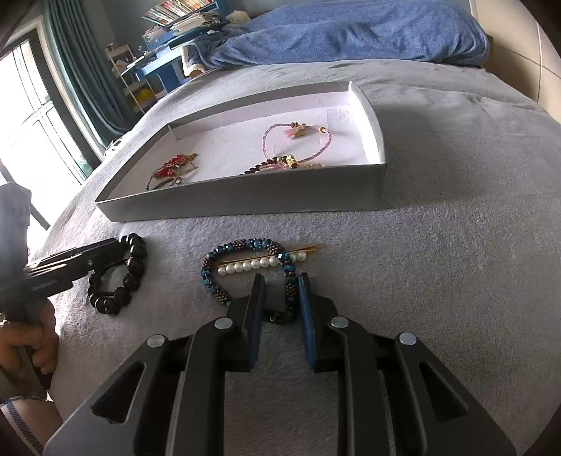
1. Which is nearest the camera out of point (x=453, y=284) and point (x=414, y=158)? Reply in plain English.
Point (x=453, y=284) is the nearer one.
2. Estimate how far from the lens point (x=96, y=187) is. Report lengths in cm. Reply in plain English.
32.8 centimeters from the camera.
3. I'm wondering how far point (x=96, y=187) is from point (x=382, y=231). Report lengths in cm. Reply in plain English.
Somewhere around 49.1 centimeters.
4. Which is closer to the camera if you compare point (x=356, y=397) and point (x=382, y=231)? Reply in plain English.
It looks like point (x=356, y=397) is nearer.
